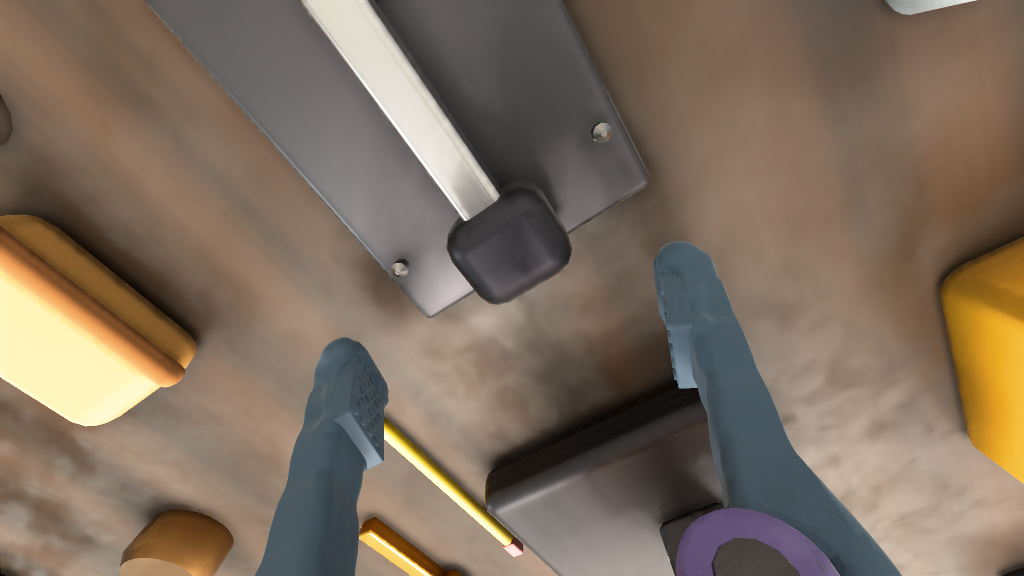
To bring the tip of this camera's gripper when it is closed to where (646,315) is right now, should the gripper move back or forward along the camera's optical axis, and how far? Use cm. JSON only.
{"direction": "forward", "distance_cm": 2.9}

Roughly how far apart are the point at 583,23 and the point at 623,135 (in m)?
0.036

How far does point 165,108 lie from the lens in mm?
128

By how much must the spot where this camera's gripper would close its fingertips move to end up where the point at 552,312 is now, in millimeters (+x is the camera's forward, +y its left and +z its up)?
(28, -18, 2)

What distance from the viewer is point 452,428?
0.193m

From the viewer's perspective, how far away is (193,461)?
203 millimetres

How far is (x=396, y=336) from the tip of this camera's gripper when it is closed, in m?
0.061

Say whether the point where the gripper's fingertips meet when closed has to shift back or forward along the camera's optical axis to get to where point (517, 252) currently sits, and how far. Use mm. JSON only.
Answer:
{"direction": "back", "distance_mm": 26}

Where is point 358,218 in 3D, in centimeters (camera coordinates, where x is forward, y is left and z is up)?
(13.5, 5.5, 2.5)

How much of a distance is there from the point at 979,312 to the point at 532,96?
0.608ft

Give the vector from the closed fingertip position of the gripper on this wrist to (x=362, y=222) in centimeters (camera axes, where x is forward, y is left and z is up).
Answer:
(0.0, 5.3, 3.6)

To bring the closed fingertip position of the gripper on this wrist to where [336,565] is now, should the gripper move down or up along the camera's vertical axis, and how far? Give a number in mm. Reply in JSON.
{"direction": "down", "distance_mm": 41}

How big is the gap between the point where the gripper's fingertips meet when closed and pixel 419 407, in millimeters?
82

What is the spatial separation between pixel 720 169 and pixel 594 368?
0.318 ft

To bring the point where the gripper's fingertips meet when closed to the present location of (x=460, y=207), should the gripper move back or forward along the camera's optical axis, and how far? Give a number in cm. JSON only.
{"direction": "back", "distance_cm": 2.6}

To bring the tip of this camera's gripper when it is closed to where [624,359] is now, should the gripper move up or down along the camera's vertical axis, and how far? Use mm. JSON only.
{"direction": "down", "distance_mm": 20}

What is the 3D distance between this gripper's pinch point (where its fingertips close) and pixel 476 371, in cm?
5.2

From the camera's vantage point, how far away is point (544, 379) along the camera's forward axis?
7.06 inches

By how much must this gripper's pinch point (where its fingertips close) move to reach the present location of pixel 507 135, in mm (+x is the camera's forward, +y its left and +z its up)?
(-12, 1, 62)

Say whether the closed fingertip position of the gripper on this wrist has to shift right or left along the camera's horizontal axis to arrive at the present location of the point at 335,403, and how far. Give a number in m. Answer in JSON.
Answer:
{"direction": "left", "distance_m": 0.049}
